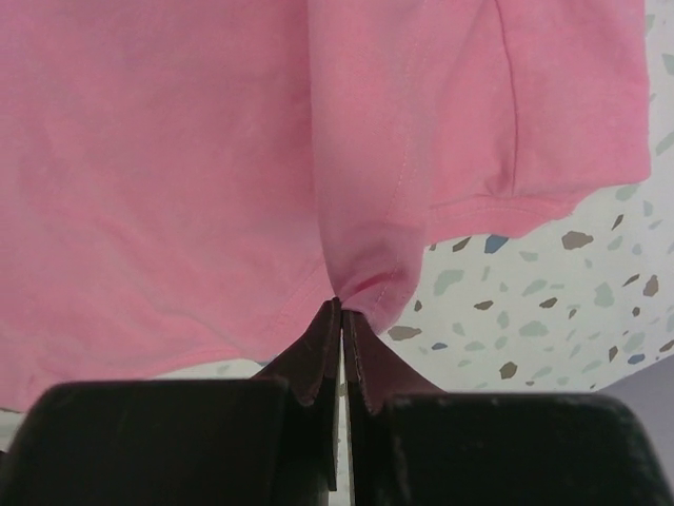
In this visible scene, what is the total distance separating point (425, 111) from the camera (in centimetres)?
18.5

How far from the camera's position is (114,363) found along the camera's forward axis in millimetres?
235

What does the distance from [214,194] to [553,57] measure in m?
0.167

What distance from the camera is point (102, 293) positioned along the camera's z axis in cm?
20.9

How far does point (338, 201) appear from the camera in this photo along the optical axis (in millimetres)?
149

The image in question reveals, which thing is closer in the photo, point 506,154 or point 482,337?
point 506,154

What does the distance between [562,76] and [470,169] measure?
5.8 centimetres

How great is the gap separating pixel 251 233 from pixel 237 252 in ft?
0.043

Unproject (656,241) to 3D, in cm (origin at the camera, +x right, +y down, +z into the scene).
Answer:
(20.2, -1.1, 26.5)

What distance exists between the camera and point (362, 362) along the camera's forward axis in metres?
0.089

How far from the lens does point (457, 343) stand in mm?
282

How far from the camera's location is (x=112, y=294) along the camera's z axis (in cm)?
21.0

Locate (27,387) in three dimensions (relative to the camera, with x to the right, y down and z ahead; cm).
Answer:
(-18.0, 7.3, 23.3)

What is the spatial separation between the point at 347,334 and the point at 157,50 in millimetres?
131

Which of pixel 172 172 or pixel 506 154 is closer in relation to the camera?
pixel 172 172

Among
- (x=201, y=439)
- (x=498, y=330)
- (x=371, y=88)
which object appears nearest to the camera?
(x=201, y=439)

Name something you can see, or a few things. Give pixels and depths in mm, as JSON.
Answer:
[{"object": "pink cloth", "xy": [158, 158], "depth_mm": 178}]

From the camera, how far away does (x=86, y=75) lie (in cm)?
15.6
